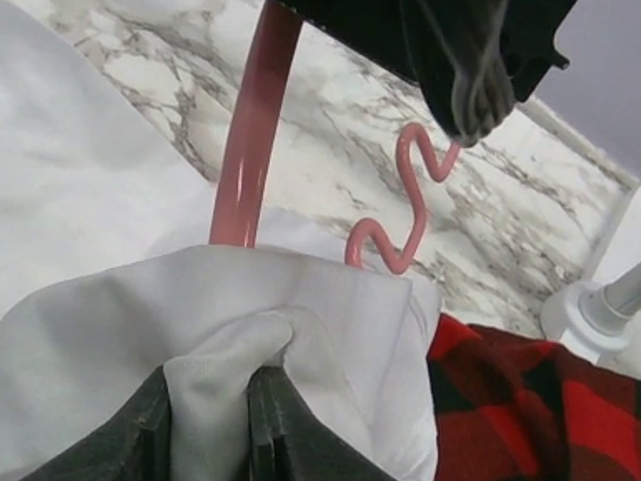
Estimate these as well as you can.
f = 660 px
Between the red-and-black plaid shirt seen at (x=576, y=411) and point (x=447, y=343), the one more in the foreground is the red-and-black plaid shirt seen at (x=576, y=411).
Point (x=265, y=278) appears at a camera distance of 6.5 inches.
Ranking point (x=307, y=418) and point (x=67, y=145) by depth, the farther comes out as point (x=67, y=145).
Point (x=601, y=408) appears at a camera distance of 10.8 inches.
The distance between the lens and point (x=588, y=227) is 22.2 inches.
